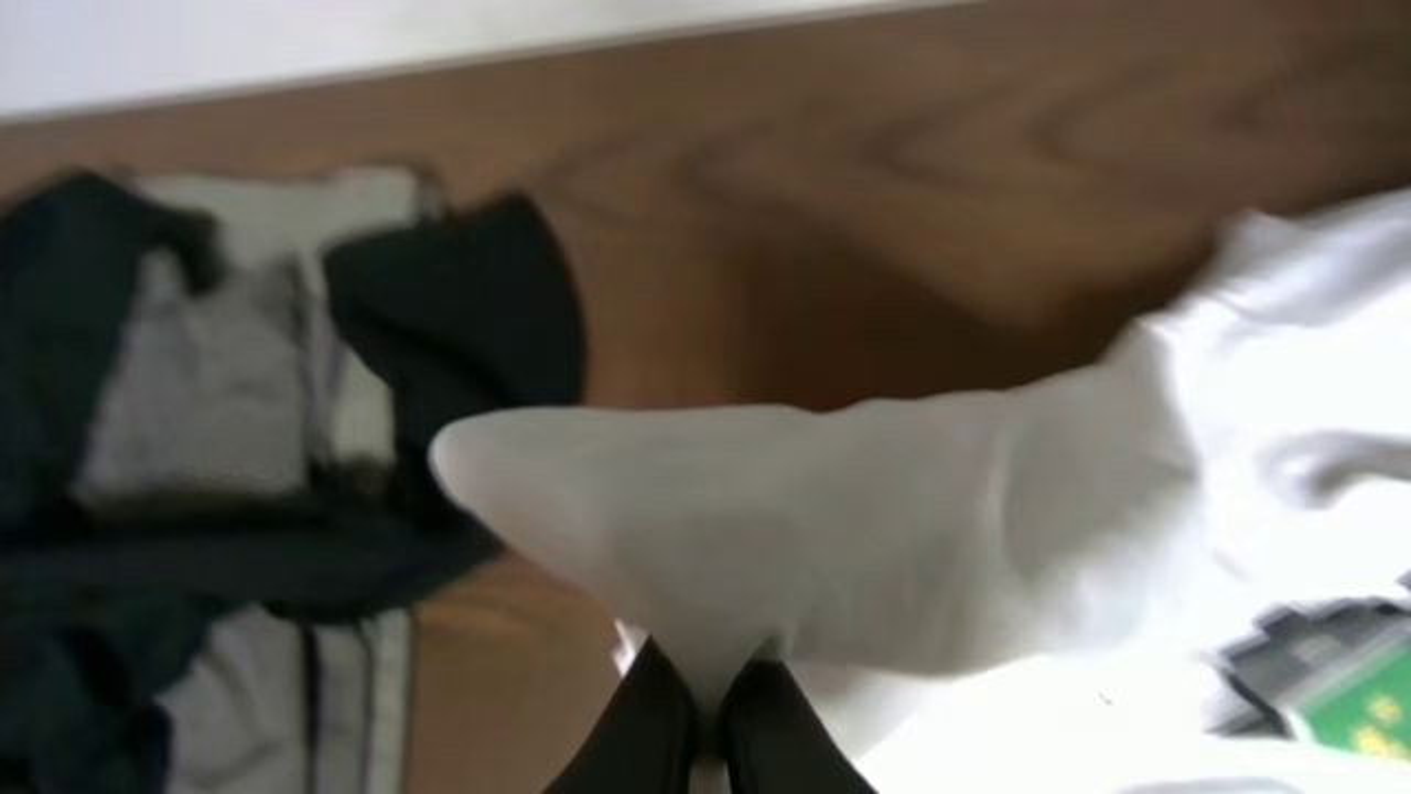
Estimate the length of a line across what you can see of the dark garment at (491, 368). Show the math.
True span: about 10.1 cm
Edge pixels: (394, 401), (582, 338)
Span in pixels = sqrt((582 - 394)^2 + (401 - 338)^2) = 198 px
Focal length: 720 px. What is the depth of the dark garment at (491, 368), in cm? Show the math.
Distance = focal length * true span / span in pixels = 720 * 10.1 / 198 = 36.7 cm
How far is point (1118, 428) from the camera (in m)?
0.28
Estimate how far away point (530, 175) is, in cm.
43.2
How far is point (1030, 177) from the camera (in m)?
0.40
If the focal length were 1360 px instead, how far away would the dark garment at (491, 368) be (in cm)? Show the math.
Distance = focal length * true span / span in pixels = 1360 * 10.1 / 198 = 69.4 cm
